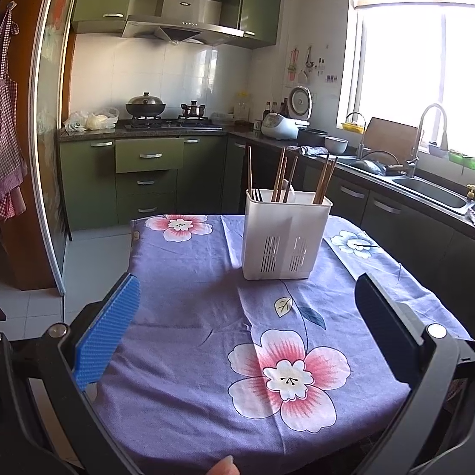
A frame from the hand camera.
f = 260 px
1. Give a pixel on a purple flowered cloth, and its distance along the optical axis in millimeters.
column 207, row 308, 389 mm
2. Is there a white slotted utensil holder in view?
Yep
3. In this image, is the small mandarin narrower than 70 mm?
Not in frame
